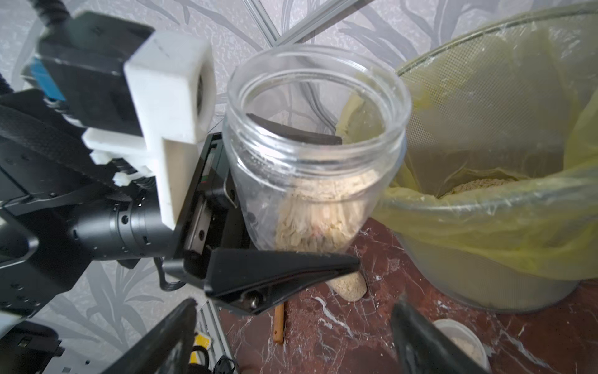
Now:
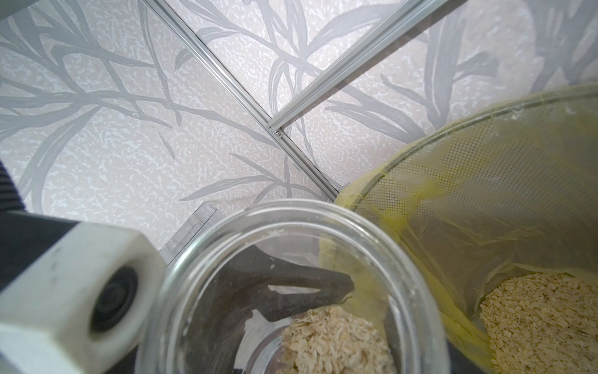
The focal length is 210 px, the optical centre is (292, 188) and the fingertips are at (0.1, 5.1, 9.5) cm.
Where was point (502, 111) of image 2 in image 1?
[491, 29]
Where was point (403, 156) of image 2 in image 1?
[409, 66]
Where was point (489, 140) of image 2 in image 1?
[476, 56]
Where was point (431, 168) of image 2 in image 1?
[428, 80]
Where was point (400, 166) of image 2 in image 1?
[404, 75]
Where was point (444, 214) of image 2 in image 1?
[428, 123]
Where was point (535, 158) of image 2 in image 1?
[502, 72]
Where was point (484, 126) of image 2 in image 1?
[475, 42]
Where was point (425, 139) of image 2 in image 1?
[429, 53]
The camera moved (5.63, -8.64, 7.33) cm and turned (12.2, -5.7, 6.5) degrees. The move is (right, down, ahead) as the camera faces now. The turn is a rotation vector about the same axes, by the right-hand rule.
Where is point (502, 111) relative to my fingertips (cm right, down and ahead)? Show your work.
Same point in image 1: (491, 29)
Lens distortion: small, but non-square pixels can throw off triangulation
Depth by eye ≈ 19.2 cm
Right of the camera ≈ 19.3 cm
Down from the camera ≈ -6.6 cm
Offset = (right, down, depth) − fingertips = (19.3, -6.6, 19.2) − (0.1, 5.1, 9.5) = (19.2, -11.7, 9.7) cm
Between the fingers? no
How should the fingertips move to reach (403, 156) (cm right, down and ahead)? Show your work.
Same point in image 1: (409, 66)
Lens distortion: small, but non-square pixels can throw off triangulation
Depth by eye ≈ 25.4 cm
Right of the camera ≈ 13.5 cm
Down from the camera ≈ -3.6 cm
Offset = (right, down, depth) − fingertips = (13.5, -3.6, 25.4) − (0.1, 5.1, 9.5) = (13.4, -8.7, 15.9) cm
Between the fingers? no
